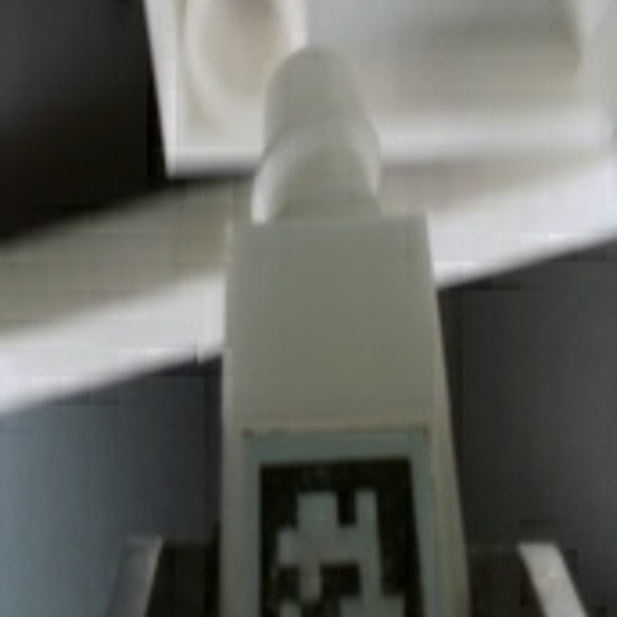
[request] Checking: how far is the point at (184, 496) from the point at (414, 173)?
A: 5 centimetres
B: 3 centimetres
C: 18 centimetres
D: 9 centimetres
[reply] C
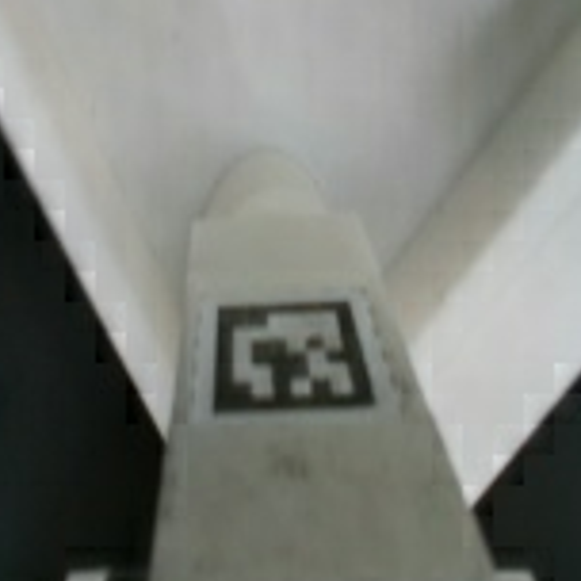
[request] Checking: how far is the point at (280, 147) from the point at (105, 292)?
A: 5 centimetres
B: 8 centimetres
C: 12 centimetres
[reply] A
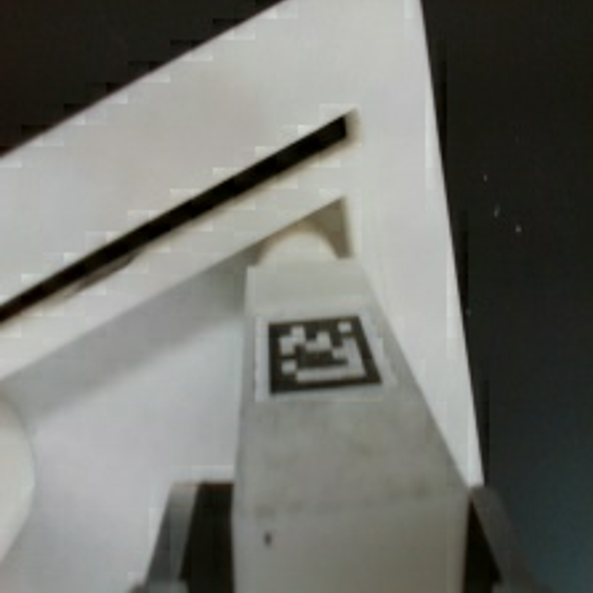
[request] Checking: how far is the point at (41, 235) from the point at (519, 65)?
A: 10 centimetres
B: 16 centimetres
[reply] B
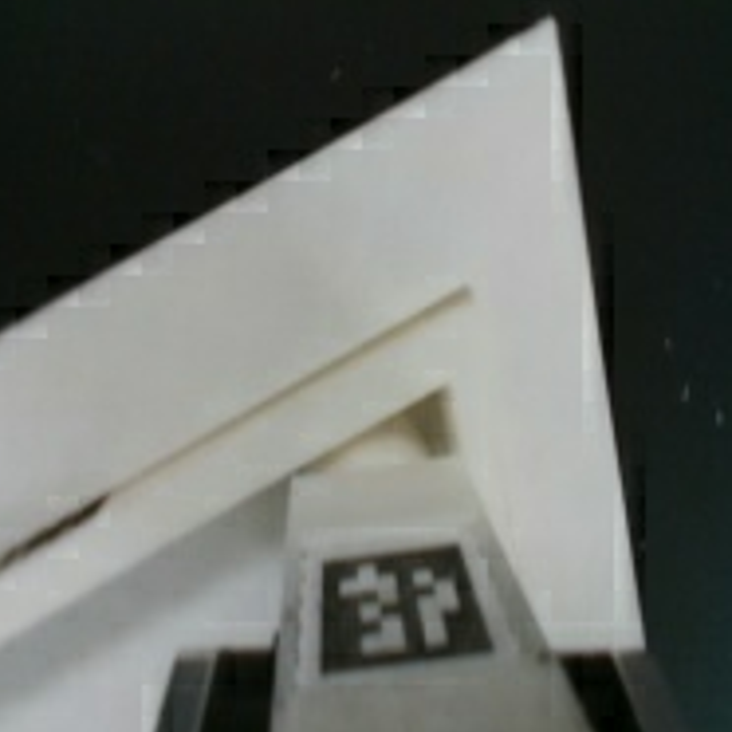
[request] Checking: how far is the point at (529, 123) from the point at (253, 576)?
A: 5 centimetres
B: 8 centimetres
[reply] B
